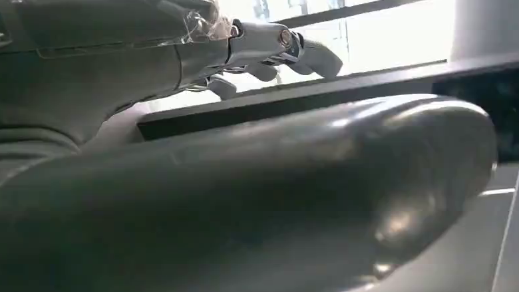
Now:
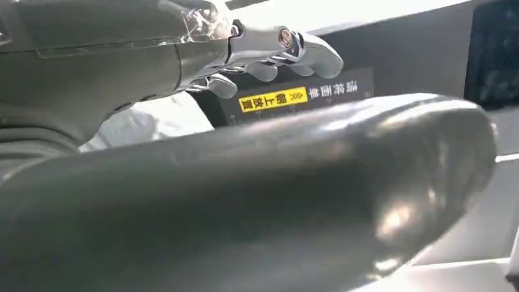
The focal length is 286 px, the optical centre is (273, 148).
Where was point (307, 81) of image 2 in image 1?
hidden
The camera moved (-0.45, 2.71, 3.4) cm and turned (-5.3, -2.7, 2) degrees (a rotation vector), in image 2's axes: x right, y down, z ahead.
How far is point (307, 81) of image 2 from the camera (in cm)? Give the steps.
Same point in image 1: hidden, so can't triangulate
Depth ≈ 35.1 cm
